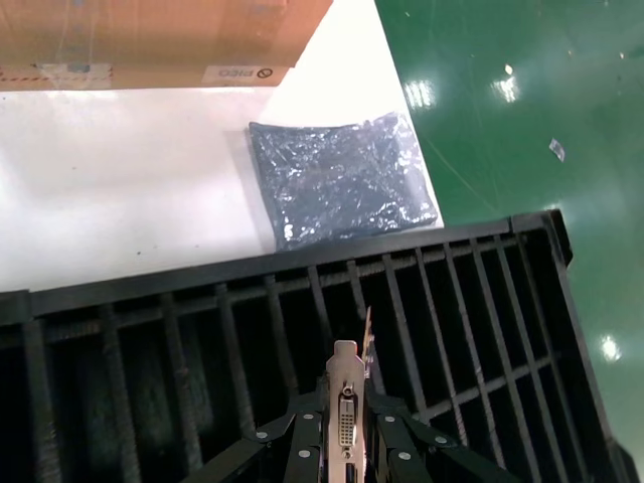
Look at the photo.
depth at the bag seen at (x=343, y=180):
49 centimetres.
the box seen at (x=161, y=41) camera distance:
36 centimetres.
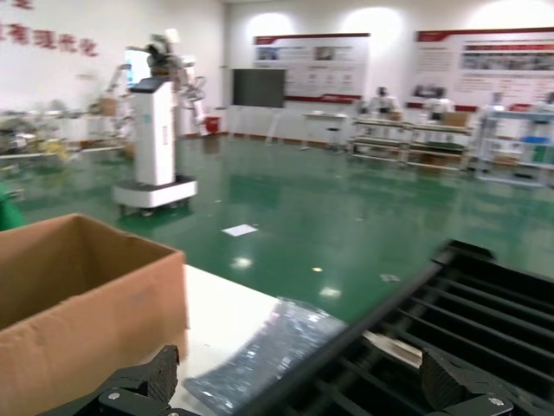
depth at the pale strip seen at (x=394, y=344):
34 centimetres.
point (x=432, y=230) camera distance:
320 centimetres.
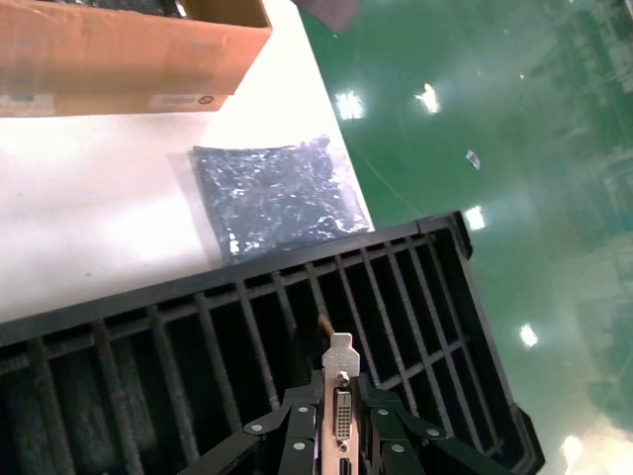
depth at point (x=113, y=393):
28 centimetres.
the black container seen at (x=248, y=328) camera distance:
35 centimetres.
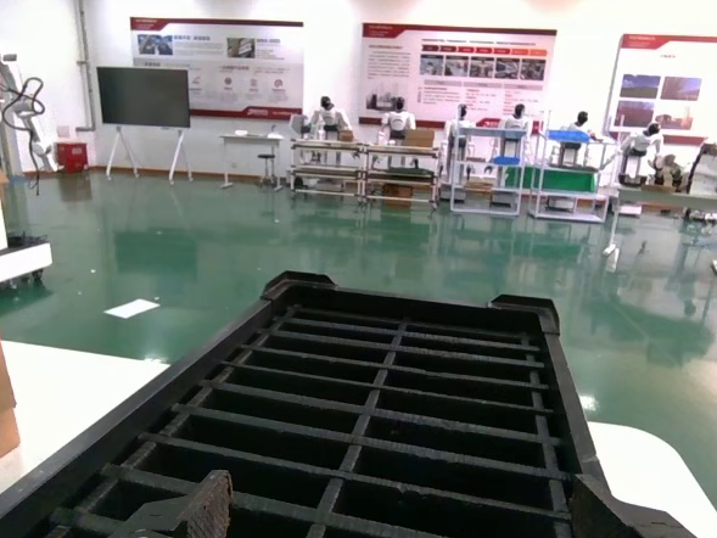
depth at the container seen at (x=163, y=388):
37 centimetres.
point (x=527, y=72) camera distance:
598 centimetres.
